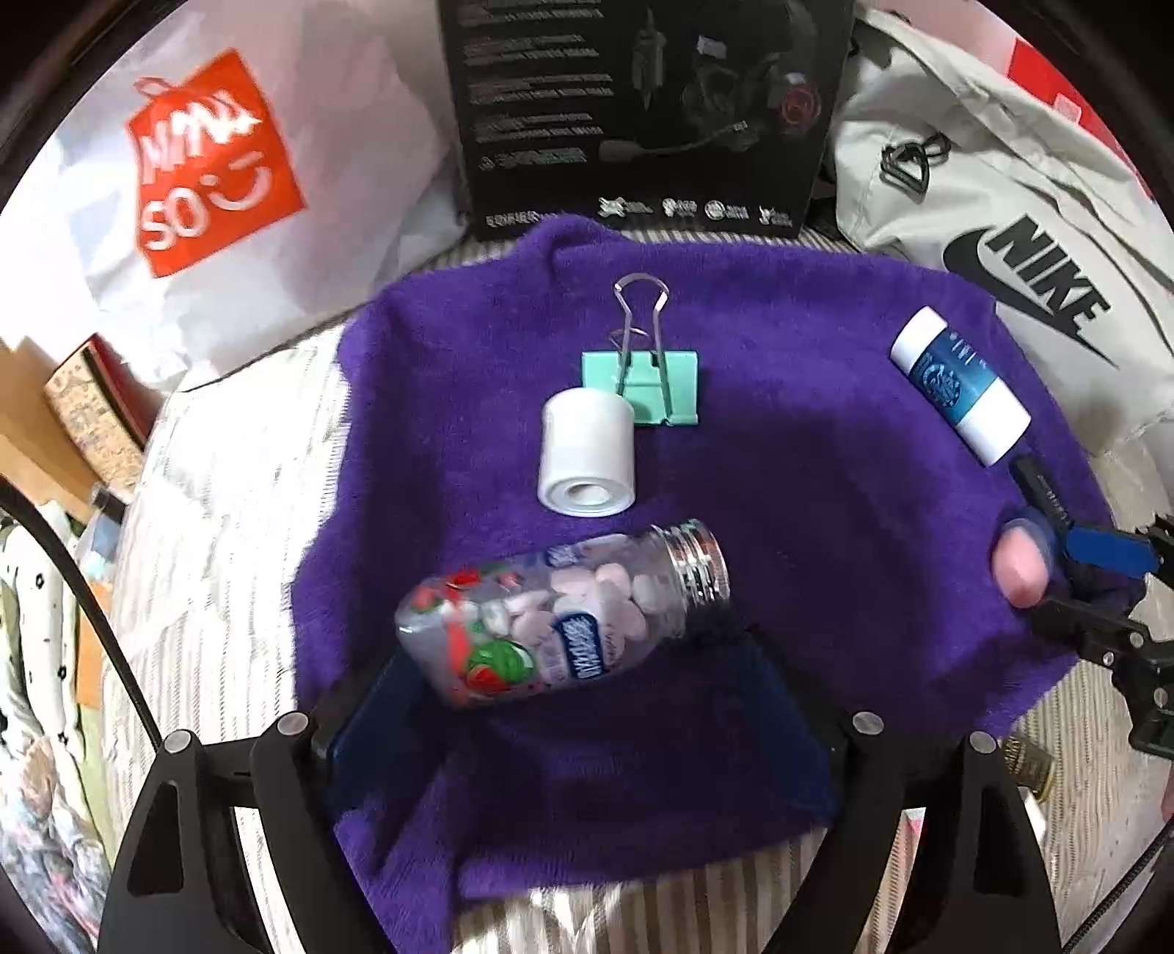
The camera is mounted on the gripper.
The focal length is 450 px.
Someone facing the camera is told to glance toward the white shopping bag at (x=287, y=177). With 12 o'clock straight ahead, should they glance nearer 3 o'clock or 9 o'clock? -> 3 o'clock
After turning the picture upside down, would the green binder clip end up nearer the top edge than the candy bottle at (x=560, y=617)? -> no
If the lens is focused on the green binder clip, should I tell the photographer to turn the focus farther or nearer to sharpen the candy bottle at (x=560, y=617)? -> nearer
